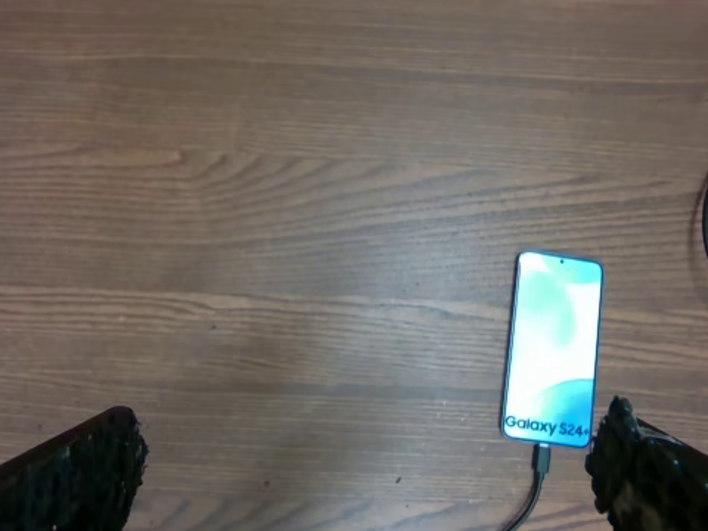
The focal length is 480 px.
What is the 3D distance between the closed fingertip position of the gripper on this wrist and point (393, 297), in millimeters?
311

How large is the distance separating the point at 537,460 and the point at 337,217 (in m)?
0.26

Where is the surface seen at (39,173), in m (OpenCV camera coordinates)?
(-0.266, -0.078, 0.415)

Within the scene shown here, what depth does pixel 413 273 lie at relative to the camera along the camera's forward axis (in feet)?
1.34

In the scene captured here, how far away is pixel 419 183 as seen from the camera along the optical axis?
1.383 feet

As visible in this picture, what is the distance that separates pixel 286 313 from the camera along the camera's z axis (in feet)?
1.32

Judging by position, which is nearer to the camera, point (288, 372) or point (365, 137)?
point (288, 372)

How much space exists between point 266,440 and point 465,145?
30.4 centimetres

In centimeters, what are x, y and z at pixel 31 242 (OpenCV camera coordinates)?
(-26.6, -1.9, 40.6)

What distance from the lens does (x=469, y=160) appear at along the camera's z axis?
0.43 metres

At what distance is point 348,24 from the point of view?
44.4cm

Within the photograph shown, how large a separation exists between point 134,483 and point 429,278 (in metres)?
0.33

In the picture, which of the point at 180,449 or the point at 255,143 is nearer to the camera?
the point at 180,449

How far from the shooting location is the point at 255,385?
391 millimetres

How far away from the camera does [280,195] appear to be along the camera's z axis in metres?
0.42

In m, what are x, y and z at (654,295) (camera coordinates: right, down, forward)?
(0.267, 0.027, 0.412)

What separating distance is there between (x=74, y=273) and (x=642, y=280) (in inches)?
19.17

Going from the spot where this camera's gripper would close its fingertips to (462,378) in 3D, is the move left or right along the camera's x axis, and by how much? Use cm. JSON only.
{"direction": "right", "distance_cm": 8.7}

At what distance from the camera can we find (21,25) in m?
0.44

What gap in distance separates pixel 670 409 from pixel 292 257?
13.75 inches

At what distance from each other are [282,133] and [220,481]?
0.961 ft

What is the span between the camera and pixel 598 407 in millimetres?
395

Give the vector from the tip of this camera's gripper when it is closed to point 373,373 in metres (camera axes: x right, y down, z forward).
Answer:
(0.013, 0.055, 0.300)

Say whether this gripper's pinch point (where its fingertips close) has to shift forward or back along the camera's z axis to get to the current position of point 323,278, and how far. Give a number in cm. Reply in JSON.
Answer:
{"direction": "forward", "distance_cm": 31.1}
